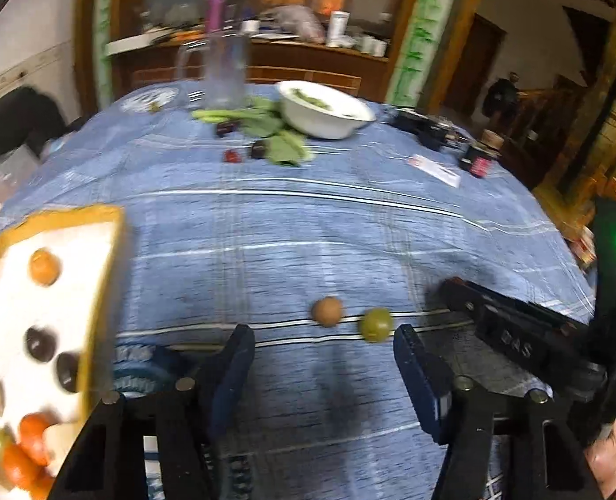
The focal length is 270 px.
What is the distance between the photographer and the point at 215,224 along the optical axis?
231 millimetres

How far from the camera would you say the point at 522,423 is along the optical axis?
50 millimetres

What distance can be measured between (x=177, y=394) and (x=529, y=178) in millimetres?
3128

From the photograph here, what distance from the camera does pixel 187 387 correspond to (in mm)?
74

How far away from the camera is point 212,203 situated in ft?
0.806

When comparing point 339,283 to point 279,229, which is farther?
point 279,229

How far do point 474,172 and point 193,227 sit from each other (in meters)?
0.460

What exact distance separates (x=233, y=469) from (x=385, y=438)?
9.4 centimetres

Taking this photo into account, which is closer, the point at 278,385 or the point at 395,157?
the point at 278,385

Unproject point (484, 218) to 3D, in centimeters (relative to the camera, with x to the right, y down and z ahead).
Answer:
(24.6, -4.6, 32.1)

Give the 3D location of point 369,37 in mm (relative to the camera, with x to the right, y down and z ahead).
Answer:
(223, -829, 798)

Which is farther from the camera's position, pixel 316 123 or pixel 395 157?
pixel 395 157

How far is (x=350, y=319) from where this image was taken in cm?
19.2

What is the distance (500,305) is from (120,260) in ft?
0.826

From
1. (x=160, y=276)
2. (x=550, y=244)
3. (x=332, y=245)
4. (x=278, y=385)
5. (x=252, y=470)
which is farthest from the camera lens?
(x=550, y=244)

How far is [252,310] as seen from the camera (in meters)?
0.184

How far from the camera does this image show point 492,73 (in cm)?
288.9

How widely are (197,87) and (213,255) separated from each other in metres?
0.488

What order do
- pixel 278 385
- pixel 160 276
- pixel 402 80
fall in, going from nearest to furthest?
pixel 278 385, pixel 160 276, pixel 402 80

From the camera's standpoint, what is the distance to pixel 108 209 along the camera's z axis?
0.566 feet

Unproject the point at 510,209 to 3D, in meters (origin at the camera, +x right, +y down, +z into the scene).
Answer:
(0.331, -0.071, 0.355)

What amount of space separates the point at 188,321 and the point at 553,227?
1.789 ft

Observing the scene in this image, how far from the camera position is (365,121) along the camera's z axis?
0.353 m
